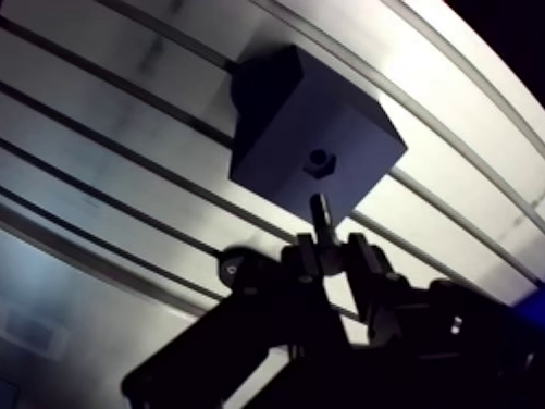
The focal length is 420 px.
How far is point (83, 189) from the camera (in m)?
0.330
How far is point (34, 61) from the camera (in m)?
0.262
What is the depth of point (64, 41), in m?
0.254
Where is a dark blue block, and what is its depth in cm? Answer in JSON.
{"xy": [319, 144], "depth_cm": 22.4}
